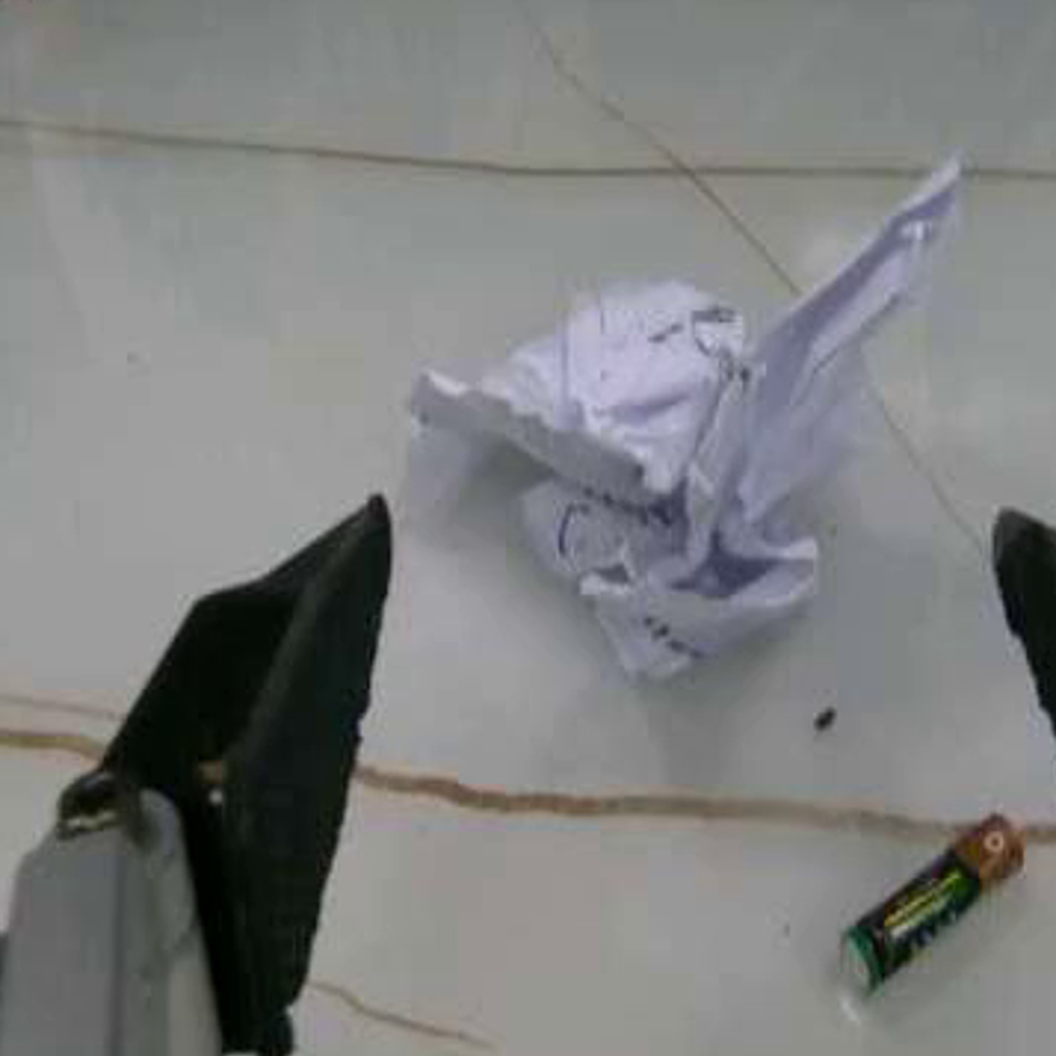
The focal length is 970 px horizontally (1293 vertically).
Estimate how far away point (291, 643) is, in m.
0.103
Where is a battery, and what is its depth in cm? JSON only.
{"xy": [936, 906], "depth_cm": 20.3}
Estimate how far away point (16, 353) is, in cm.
41.3
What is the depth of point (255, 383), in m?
0.378
